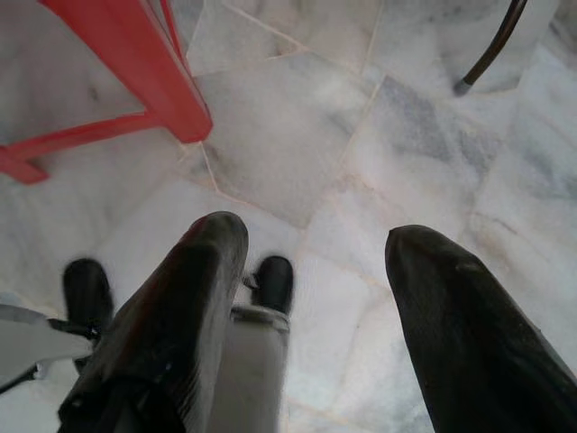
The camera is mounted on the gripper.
**farther from camera: point (119, 62) or point (502, 89)?**
Point (502, 89)

**Estimate depth: point (108, 186). Use cm.**
61.3 cm

**Estimate depth: point (151, 201). Use cm.**
61.9 cm

**How far back from the lens is point (470, 92)? Use cm.**
68.9 cm

**From this vantage point, how far off is point (380, 210)? Use cm.**
66.1 cm

**What is the distance between point (151, 201) and point (108, 186), measured point to point? Use cm.**
7.4 cm

